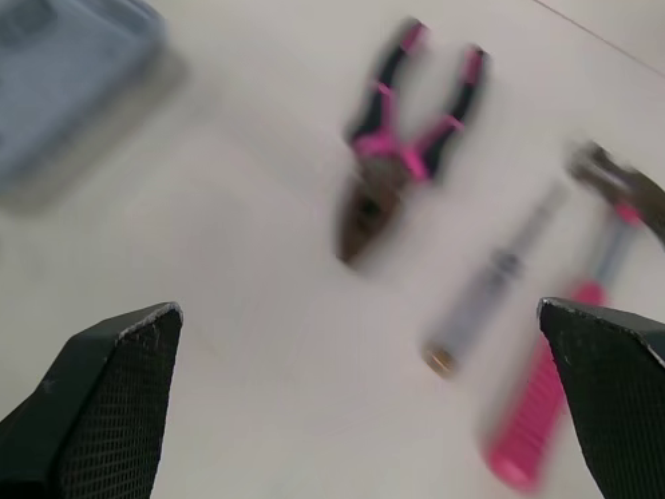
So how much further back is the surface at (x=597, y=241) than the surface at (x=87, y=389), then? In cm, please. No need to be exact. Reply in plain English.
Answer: The front-to-back separation from the surface at (x=87, y=389) back to the surface at (x=597, y=241) is 20cm.
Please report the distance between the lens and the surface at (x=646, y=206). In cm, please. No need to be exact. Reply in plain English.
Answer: The photo places the surface at (x=646, y=206) at a depth of 27cm.
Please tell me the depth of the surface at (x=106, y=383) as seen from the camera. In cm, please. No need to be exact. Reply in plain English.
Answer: The camera is separated from the surface at (x=106, y=383) by 7cm.
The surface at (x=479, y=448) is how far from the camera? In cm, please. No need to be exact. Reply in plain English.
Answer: The camera depth at the surface at (x=479, y=448) is 21cm.
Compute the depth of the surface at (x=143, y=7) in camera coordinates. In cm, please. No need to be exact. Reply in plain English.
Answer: In camera coordinates, the surface at (x=143, y=7) has a depth of 25cm.
